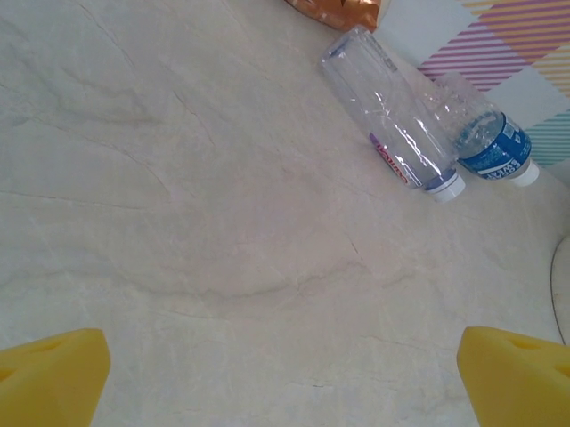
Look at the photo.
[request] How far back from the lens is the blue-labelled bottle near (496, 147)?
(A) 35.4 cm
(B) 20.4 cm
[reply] (A) 35.4 cm
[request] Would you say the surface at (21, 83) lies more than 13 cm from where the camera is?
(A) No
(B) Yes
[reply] (B) Yes
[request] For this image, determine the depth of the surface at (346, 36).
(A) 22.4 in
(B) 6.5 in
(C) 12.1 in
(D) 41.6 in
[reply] (C) 12.1 in
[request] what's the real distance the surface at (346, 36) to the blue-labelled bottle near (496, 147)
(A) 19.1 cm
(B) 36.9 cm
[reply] (A) 19.1 cm
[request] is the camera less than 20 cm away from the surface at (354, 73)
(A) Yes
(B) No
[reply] (B) No
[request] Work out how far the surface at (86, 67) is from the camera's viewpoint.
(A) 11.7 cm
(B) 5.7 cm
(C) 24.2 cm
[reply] (C) 24.2 cm
